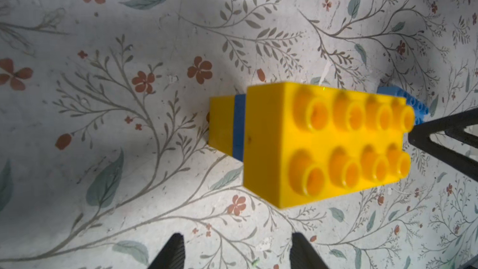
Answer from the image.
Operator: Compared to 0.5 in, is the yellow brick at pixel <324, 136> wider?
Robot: Yes
